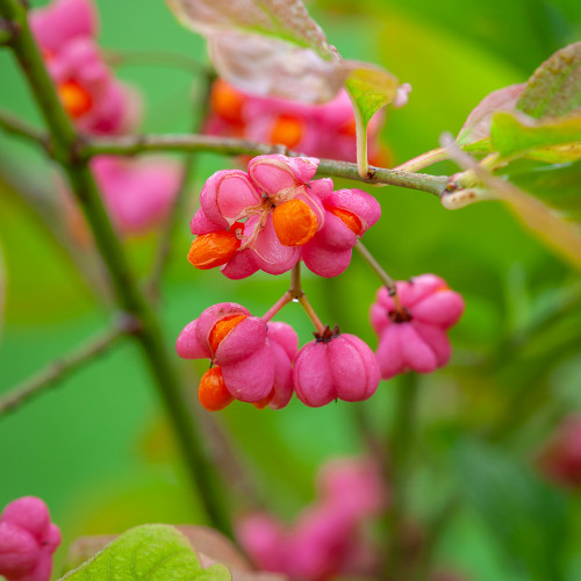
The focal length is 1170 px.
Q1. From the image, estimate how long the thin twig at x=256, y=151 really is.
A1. approx. 0.05 meters

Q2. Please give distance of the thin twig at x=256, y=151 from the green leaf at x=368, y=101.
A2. approx. 0.02 meters

